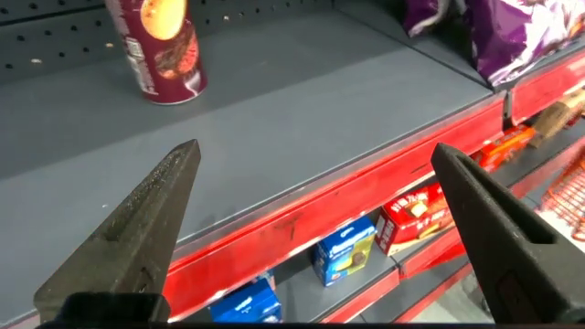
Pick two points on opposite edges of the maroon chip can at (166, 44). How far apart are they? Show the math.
Physical size ≈ 5.9 cm
Endpoints: (127, 55), (196, 37)
Size in the image = √((196 − 127)² + (55 − 37)²) = 71 px
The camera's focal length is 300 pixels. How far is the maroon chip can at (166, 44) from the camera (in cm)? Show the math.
Depth = focal length × physical size / size in the image = 300 × 5.9 / 71 = 24.9 cm
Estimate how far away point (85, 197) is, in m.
0.20
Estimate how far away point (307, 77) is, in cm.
32.4
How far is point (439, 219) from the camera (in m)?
0.62
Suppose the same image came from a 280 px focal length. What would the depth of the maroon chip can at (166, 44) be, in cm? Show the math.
Depth = focal length × physical size / size in the image = 280 × 5.9 / 71 = 23.3 cm
